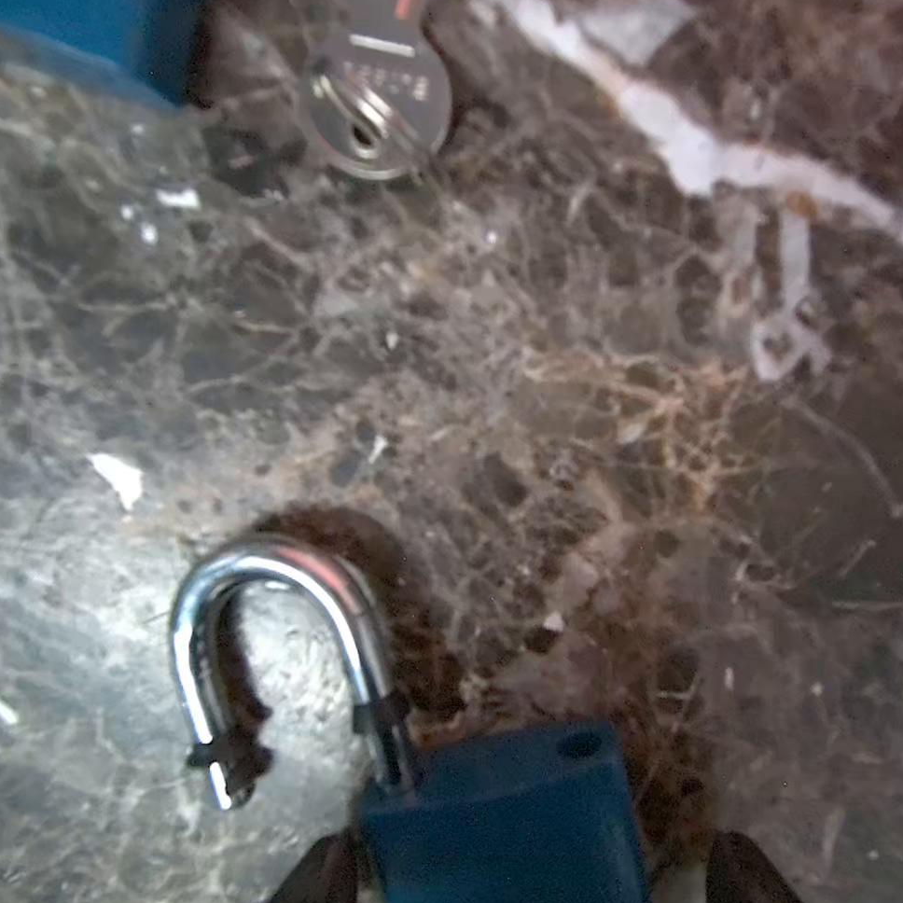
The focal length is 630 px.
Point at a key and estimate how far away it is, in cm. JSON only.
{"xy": [375, 90], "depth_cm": 8.0}
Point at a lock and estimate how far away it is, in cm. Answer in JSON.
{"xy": [499, 833], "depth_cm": 8.6}
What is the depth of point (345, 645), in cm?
8.6
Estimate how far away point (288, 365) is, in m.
0.088
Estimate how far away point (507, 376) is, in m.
0.088
